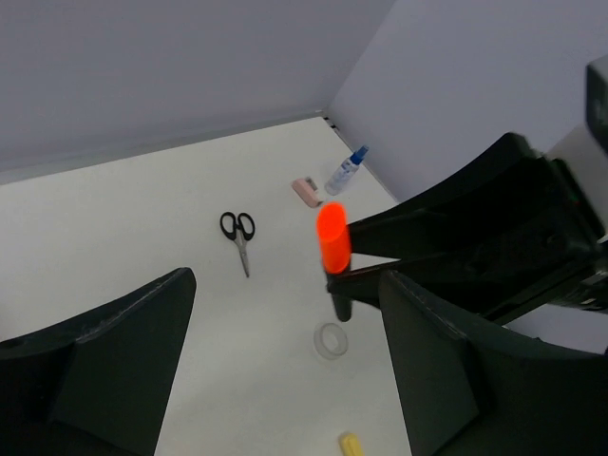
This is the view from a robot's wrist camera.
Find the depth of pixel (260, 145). 74.7 cm
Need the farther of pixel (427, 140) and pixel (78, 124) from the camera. pixel (427, 140)
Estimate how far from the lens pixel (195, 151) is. 65.6 cm
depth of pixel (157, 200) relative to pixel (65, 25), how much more 17.0 cm
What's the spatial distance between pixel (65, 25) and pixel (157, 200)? 24.6 cm
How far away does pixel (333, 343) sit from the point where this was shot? 56.7 cm
